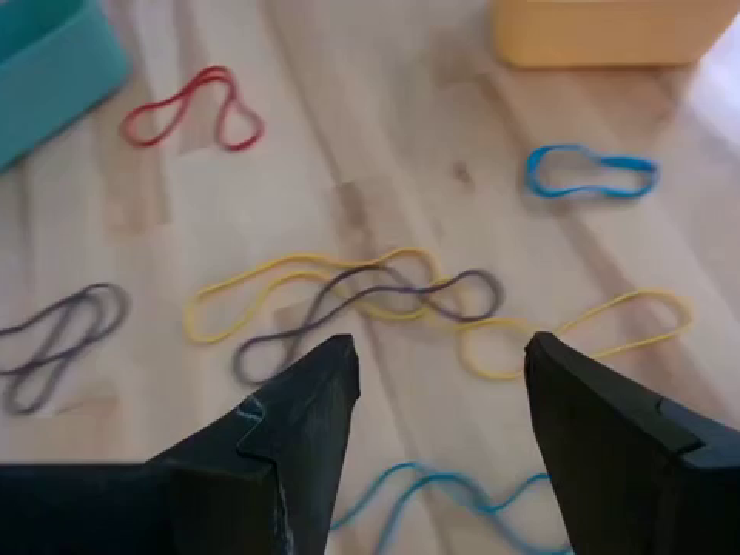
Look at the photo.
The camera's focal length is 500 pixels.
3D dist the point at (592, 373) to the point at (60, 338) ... 29.1 centimeters
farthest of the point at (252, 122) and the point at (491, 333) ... the point at (252, 122)
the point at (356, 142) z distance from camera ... 31.4 centimeters
